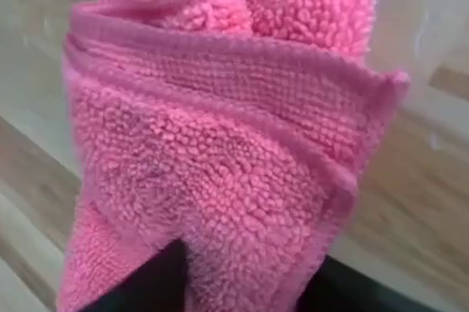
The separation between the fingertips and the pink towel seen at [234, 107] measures 4.7 cm.
